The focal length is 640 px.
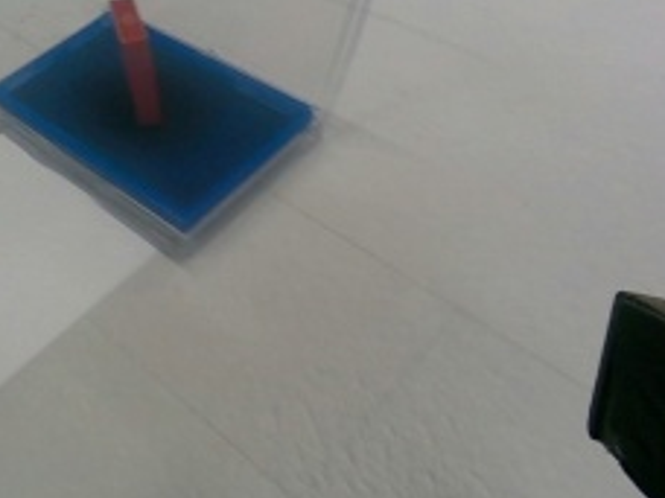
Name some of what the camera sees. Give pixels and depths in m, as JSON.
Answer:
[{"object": "blue tray", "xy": [214, 164], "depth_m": 0.256}, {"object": "red block", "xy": [132, 65], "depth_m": 0.243}]

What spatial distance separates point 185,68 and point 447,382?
7.14 inches

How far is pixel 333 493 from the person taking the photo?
196 millimetres

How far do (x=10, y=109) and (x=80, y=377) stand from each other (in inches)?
5.41

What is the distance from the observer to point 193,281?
0.239 m

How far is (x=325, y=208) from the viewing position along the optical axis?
0.873ft

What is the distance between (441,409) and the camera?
0.217 metres

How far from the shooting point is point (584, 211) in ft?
0.904

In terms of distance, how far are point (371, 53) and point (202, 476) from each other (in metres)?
0.225

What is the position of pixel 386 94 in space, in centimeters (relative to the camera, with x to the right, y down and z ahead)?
(2.4, -7.3, 31.2)

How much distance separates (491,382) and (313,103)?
0.503 ft

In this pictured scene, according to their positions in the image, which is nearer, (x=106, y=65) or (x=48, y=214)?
(x=48, y=214)

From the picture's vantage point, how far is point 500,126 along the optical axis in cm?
30.3

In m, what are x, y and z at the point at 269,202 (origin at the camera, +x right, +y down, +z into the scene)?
(-0.027, -0.019, 0.266)

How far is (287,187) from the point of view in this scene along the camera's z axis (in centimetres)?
27.1

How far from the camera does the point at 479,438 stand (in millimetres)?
212

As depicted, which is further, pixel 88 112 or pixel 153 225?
pixel 88 112

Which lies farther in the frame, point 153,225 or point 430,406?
point 153,225
